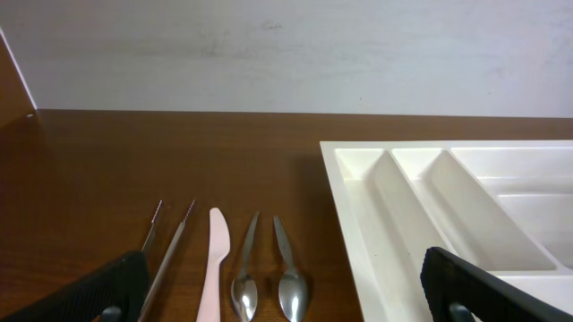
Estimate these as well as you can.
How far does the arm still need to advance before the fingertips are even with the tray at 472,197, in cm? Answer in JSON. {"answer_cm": 21.9}
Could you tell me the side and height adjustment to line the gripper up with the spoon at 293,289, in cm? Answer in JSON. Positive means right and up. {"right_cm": 0.6, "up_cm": -14.1}
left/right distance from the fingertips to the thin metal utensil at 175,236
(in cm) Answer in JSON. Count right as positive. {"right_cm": -12.4}
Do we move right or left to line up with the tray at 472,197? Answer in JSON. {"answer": "right"}
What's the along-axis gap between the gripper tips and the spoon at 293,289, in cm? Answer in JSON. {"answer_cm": 10.9}
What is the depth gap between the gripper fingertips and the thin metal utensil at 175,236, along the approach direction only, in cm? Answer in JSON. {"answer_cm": 18.2}
